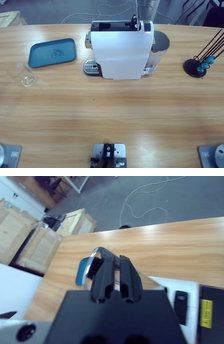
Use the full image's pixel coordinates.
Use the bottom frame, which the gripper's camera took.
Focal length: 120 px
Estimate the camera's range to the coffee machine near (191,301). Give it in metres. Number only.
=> 0.16
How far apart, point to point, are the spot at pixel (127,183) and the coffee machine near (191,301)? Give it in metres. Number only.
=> 2.67
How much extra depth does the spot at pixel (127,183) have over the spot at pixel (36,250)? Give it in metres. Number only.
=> 1.27
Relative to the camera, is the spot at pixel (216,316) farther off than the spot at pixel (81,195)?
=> no
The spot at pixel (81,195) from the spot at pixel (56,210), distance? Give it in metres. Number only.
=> 1.19
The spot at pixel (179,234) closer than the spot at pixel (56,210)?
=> yes
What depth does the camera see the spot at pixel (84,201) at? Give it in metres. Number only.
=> 3.03
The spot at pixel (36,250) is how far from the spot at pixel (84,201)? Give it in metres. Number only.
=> 2.44
